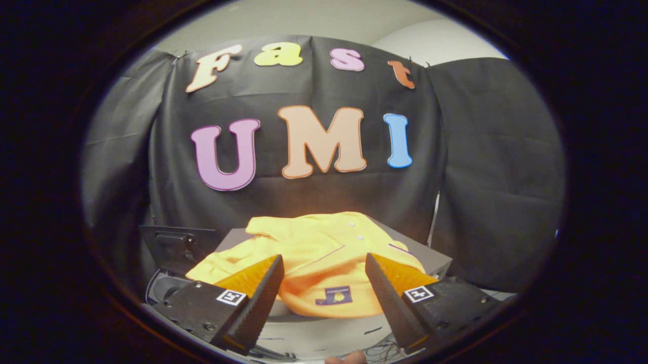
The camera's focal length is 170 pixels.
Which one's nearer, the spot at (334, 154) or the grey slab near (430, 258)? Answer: the grey slab near (430, 258)
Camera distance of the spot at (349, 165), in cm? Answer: 63.3 cm
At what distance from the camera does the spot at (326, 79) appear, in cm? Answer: 56.0 cm
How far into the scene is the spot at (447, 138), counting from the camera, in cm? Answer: 80.5 cm
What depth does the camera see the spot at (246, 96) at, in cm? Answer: 49.0 cm
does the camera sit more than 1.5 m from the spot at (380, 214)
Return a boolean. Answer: false
